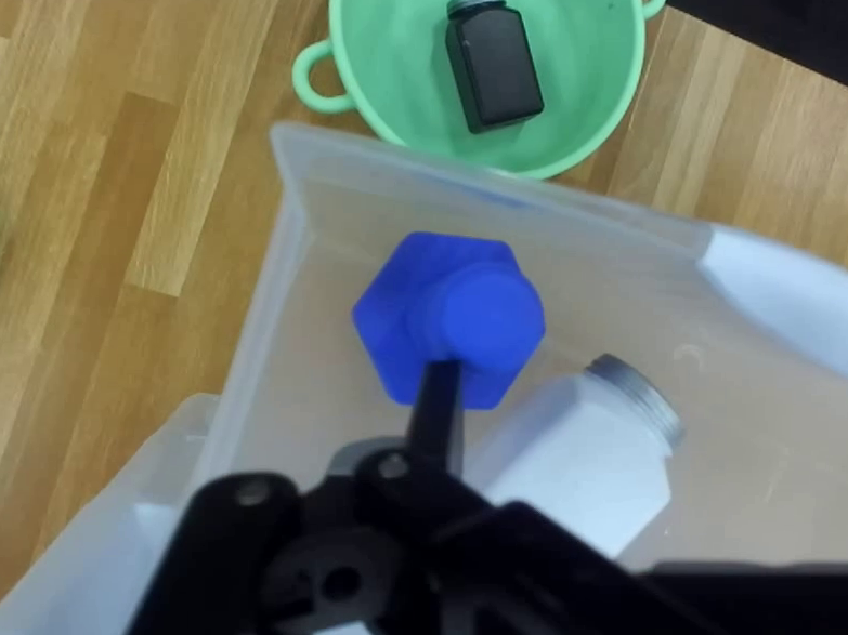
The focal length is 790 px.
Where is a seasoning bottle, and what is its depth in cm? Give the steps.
Location: (588, 453)
Edge pixels: (526, 400), (648, 523)
Size in the image = sqrt((648 - 526)^2 + (523 - 400)^2) = 173 px
Actual size: about 4.2 cm
Depth = focal length * actual size / size in the image = 790 * 4.2 / 173 = 19.2 cm
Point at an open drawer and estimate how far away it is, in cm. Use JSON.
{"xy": [772, 476], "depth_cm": 24.6}
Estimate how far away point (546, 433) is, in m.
0.186
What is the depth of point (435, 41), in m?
0.433
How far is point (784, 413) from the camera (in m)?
0.245
